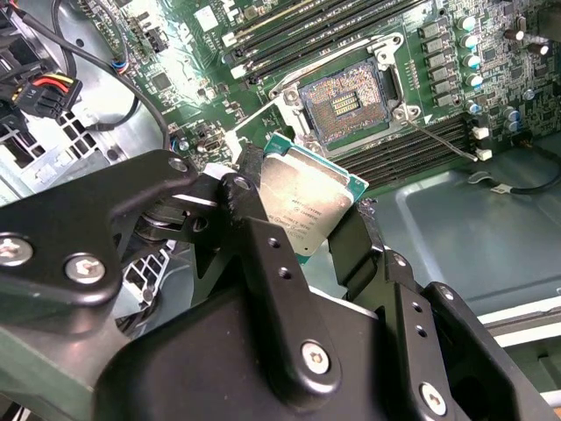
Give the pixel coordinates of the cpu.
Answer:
[307,206]

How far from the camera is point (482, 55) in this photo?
0.24m

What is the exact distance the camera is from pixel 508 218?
237 millimetres

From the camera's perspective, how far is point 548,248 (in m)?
0.21

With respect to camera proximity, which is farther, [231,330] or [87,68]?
[87,68]

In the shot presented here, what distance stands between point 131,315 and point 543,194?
1.097 feet

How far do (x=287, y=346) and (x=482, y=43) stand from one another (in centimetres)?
26.6

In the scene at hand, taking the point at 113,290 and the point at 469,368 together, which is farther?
the point at 469,368

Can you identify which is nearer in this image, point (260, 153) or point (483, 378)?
point (483, 378)

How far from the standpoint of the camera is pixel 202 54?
0.25 meters

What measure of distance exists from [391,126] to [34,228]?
259 mm

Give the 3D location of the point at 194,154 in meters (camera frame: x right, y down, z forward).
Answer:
(-0.073, -0.046, 0.296)

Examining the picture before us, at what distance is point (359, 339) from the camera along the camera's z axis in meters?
0.08

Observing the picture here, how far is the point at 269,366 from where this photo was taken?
0.06m

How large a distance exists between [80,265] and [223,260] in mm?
41

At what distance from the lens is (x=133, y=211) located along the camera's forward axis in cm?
8.6

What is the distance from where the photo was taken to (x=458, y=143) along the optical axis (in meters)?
0.28

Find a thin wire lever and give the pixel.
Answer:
[441, 140]

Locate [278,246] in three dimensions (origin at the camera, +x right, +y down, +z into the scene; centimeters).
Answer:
(0.0, 1.0, 9.1)
